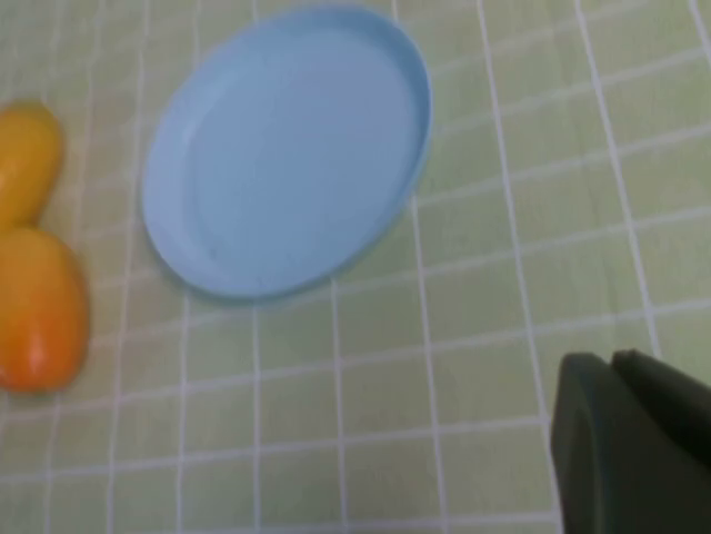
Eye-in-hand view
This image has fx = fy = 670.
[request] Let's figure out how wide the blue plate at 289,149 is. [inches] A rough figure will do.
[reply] 8 in
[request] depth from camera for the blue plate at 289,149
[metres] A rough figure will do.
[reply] 0.41 m
